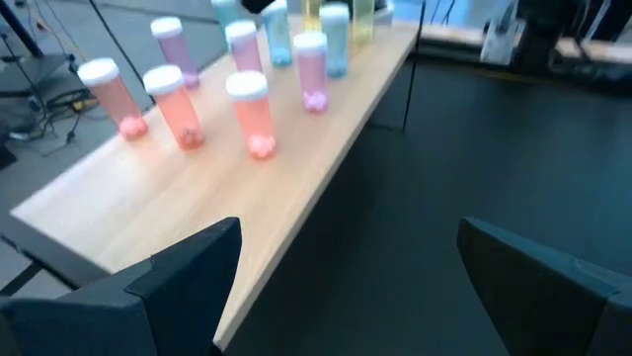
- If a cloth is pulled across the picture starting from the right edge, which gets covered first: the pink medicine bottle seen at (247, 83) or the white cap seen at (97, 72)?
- the pink medicine bottle
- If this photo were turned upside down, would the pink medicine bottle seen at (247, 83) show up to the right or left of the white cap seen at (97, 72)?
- left
